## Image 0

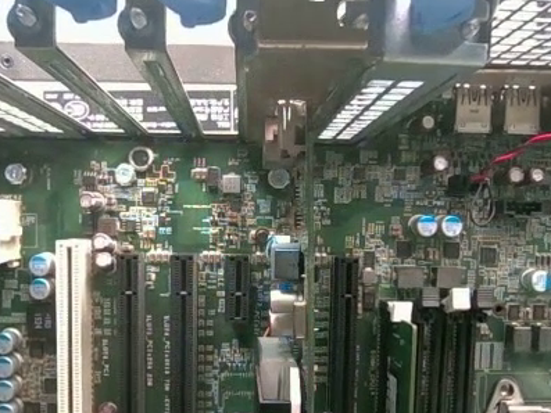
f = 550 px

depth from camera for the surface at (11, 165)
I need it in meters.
0.207 meters.
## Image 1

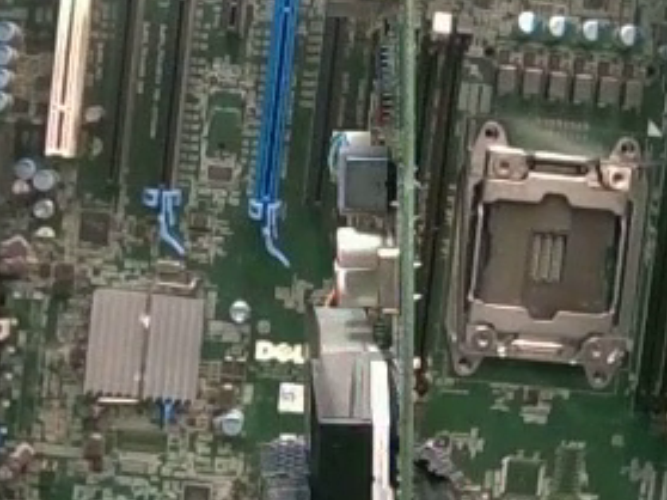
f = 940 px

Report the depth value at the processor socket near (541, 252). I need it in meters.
0.383 meters.
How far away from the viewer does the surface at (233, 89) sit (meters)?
0.372 meters.
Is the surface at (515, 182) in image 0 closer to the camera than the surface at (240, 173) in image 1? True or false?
True.
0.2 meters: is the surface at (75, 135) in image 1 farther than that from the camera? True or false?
True.
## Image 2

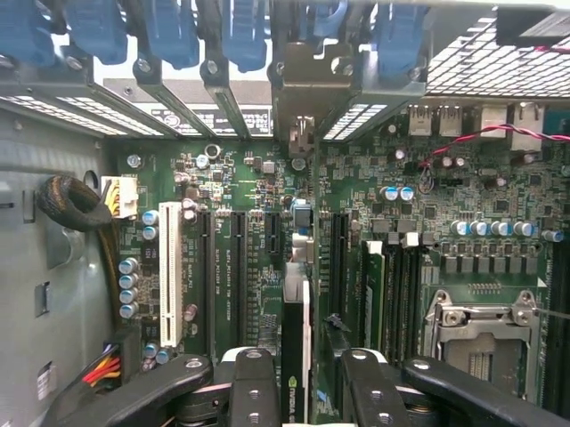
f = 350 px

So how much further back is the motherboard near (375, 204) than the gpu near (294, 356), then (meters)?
0.083 meters.
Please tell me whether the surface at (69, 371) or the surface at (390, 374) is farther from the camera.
The surface at (69, 371).
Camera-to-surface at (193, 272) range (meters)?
0.218 meters.
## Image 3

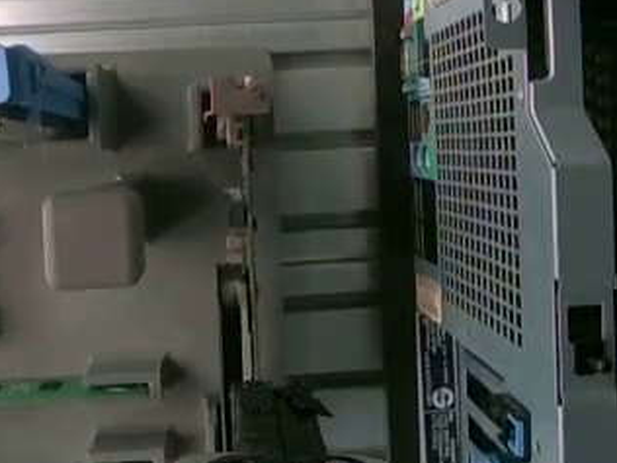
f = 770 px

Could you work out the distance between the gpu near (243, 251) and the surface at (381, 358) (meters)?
0.123 meters.
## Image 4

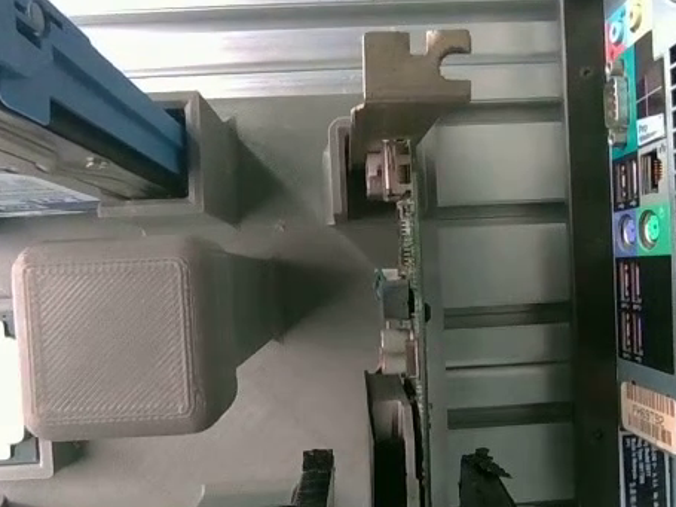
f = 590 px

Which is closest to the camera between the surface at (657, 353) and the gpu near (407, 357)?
The gpu near (407, 357).
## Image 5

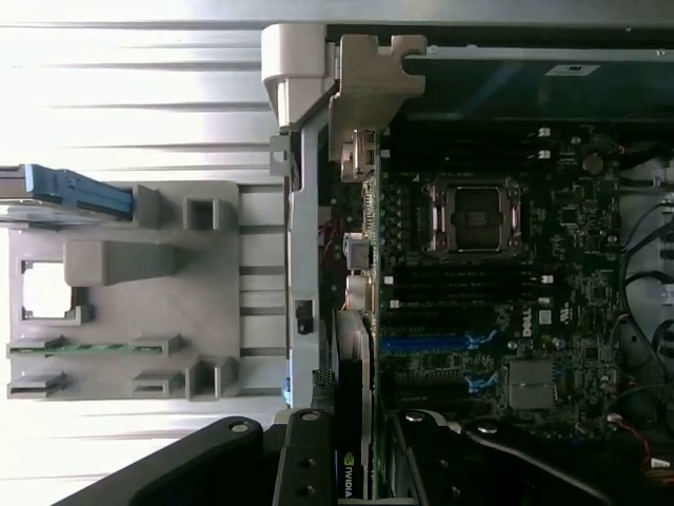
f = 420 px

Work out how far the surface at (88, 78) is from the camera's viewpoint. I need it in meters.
0.400 meters.
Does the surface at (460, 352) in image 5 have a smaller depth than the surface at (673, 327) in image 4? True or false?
False.
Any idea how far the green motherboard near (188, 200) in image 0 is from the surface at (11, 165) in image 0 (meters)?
0.068 meters.
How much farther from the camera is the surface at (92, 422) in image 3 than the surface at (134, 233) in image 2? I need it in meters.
0.158 meters.
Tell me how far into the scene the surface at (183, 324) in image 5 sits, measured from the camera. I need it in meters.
0.400 meters.
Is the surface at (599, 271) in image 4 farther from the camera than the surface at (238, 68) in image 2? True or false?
True.
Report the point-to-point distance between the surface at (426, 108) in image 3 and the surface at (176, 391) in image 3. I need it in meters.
0.180 meters.
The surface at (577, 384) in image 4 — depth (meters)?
0.211 meters.
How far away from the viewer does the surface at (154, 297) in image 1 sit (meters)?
0.373 meters.
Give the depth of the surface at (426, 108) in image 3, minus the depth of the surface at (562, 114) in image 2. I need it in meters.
0.125 meters.
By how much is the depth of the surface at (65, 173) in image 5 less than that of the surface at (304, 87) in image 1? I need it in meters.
0.109 meters.
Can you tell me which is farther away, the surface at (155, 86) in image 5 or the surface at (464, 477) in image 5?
The surface at (155, 86) in image 5.
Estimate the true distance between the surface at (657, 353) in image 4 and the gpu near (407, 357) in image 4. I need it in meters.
0.091 meters.
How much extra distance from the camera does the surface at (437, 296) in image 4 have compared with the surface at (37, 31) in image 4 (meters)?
0.122 meters.
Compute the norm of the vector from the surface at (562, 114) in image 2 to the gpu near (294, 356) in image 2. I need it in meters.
0.214 meters.
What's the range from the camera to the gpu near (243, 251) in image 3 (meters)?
0.302 meters.
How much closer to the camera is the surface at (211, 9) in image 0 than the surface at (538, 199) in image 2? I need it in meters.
0.124 meters.
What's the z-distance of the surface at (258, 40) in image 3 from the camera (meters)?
0.371 meters.
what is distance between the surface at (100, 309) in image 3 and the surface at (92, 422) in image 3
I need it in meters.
0.056 meters.
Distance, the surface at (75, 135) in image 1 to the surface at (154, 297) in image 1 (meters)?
0.071 meters.
